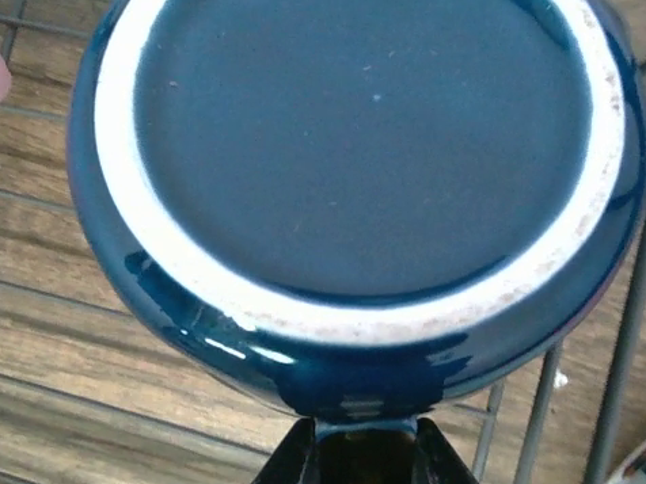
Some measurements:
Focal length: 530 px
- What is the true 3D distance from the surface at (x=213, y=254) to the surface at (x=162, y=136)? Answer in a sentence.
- They're about 1.8 centimetres apart.
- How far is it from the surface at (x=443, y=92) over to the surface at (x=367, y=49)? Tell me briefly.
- Around 1.2 centimetres, point to point.
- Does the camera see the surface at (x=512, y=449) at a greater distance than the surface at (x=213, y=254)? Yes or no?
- Yes.
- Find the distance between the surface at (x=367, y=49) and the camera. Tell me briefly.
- Approximately 7.5 centimetres.
